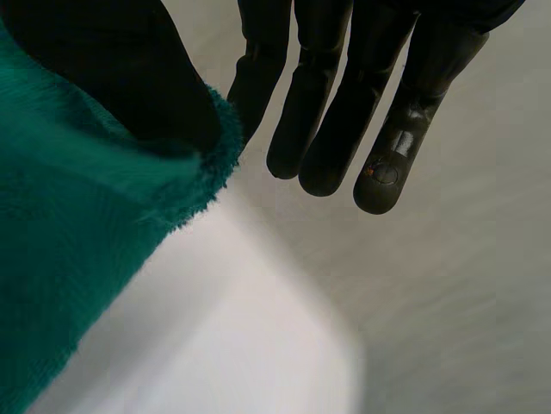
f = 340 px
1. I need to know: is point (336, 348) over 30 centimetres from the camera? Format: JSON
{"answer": true}
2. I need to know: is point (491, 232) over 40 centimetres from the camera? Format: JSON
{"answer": true}
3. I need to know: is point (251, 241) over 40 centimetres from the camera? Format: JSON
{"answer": true}
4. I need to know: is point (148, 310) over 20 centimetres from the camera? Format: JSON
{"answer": true}
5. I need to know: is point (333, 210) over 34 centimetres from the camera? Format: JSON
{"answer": true}
